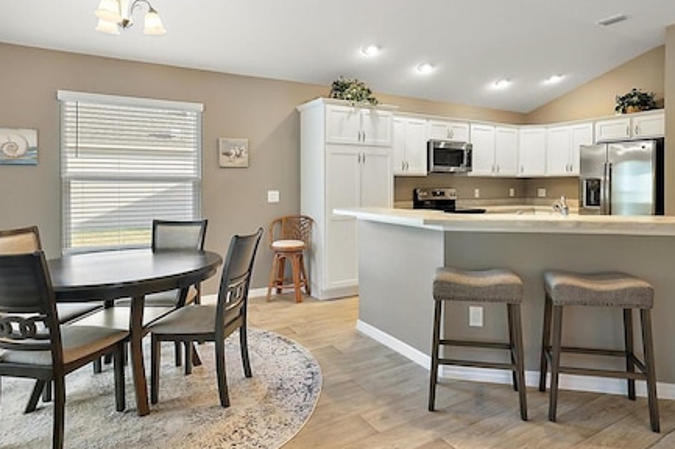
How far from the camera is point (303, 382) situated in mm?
2763

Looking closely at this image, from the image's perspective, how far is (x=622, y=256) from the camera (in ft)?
7.79

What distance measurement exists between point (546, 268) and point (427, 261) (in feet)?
2.36

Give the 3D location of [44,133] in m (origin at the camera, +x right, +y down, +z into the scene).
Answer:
(-2.51, -0.80, 3.89)

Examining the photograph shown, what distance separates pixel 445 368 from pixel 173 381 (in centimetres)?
171

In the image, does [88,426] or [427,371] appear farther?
[427,371]

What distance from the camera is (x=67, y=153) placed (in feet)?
13.1

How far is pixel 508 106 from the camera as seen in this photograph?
6.30 metres

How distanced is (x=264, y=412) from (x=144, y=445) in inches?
22.5

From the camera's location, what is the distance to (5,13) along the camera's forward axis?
3.36 metres

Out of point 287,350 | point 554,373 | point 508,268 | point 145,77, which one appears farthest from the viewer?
point 145,77

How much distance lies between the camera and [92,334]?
7.72ft

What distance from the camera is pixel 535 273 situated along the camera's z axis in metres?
2.53

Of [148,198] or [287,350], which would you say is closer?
[287,350]

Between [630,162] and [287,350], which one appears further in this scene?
[630,162]

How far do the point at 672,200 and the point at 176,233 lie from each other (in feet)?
15.7

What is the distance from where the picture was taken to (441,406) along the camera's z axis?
2.41 m

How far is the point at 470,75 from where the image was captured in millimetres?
5201

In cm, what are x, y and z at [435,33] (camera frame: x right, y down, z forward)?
(101, -195, 421)

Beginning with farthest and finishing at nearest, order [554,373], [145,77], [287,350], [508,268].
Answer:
[145,77] → [287,350] → [508,268] → [554,373]

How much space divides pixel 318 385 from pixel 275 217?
2.52 m

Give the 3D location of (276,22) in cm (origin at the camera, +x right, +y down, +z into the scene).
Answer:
(-53, -181, 380)

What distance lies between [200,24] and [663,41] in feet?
16.3
